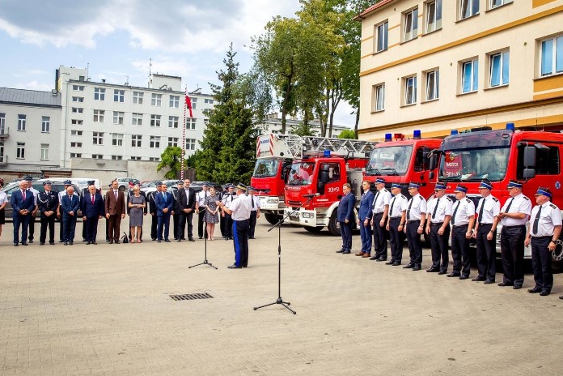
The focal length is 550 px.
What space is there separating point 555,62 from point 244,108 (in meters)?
24.5

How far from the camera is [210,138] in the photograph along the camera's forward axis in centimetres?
4105

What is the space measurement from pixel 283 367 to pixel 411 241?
7.63 meters

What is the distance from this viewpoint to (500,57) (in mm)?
20556

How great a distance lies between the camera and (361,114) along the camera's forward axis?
28.0 meters

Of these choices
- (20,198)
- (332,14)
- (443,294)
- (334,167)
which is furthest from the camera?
(332,14)

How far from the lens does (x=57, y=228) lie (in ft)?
74.8

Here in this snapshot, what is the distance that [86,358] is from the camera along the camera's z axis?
5.86 m

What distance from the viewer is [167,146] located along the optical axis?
256 feet

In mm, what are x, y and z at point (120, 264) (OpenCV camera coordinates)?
(-3704, 1756, 12786)

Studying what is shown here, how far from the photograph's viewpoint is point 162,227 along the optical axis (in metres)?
18.4

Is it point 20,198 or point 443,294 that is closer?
point 443,294

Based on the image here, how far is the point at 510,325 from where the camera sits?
7467 millimetres

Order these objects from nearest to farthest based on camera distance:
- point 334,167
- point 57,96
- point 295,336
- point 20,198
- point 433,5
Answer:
point 295,336, point 20,198, point 334,167, point 433,5, point 57,96

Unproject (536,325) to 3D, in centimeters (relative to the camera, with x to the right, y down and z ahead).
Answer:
(347, 187, 748)

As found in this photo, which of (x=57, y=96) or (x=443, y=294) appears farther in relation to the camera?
(x=57, y=96)

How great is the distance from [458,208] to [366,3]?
2769cm

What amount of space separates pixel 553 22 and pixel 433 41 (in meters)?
5.88

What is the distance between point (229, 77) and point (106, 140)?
37485 mm

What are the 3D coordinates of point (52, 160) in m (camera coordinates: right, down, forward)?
(-29.12, -3.44, 70.94)

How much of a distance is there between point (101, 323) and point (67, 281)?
3.51m

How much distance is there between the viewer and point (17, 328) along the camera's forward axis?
706 cm

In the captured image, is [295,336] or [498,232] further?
[498,232]
